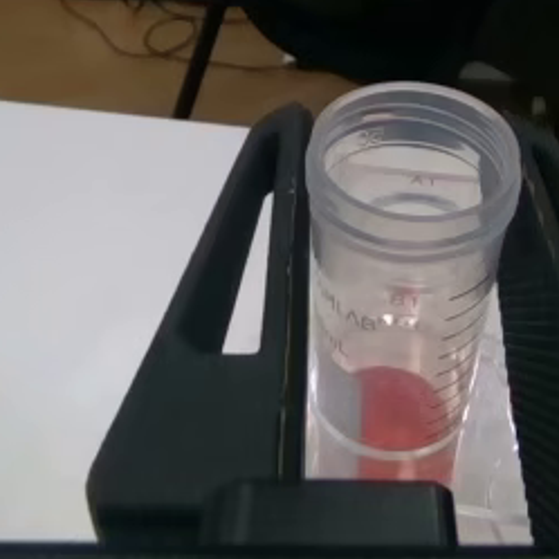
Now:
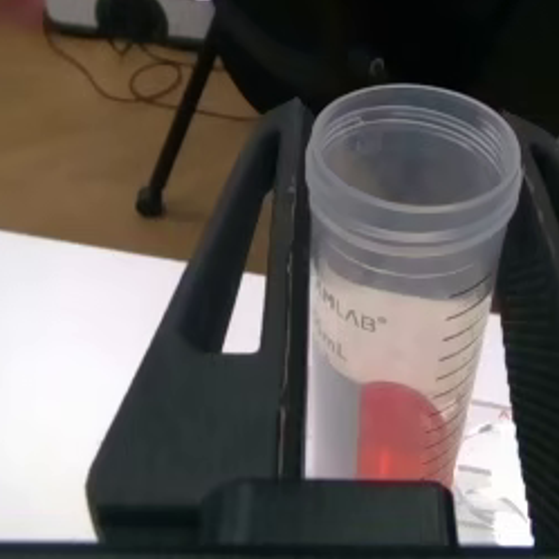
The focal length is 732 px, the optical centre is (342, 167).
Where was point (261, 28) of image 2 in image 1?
out of view
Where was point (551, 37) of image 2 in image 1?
out of view
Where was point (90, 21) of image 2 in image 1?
out of view
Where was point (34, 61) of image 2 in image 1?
[47, 21]
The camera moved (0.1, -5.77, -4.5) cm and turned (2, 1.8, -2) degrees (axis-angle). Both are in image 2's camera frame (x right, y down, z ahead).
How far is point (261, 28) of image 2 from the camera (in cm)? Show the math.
In image 1: out of view, so can't triangulate
Depth ≈ 96.9 cm
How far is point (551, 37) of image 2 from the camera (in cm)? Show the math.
In image 1: out of view, so can't triangulate
Depth ≈ 81.7 cm
